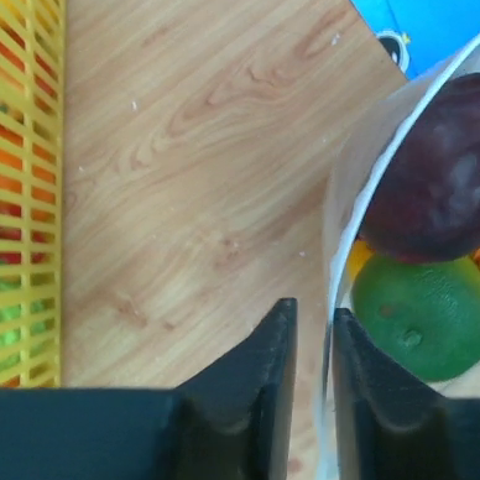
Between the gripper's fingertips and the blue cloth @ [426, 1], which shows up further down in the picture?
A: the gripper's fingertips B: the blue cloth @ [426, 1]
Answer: A
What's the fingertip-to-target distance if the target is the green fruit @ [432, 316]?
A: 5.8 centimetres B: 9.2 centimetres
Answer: B
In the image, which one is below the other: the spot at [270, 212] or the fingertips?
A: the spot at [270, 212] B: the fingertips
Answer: B
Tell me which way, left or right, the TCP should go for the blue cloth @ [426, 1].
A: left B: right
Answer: B
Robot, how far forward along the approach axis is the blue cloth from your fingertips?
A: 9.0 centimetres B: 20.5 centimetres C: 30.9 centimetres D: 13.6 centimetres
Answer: C
